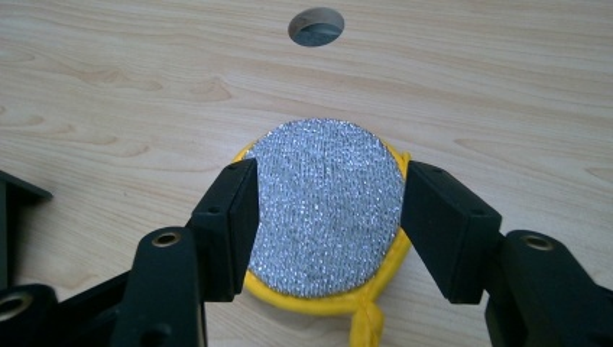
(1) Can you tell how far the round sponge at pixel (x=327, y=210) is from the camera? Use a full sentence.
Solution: The range from the camera to the round sponge at pixel (x=327, y=210) is 170 mm.
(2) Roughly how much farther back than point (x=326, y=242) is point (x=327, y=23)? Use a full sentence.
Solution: Compared with point (x=326, y=242), point (x=327, y=23) is farther from the lens by 118 mm.
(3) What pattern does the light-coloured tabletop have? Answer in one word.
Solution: Woodgrain
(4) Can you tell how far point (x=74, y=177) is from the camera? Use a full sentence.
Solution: In this image, the depth of point (x=74, y=177) is roughly 244 mm.
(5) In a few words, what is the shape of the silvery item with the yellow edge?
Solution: Round and flat
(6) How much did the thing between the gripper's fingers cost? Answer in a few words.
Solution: Can't tell from the photo
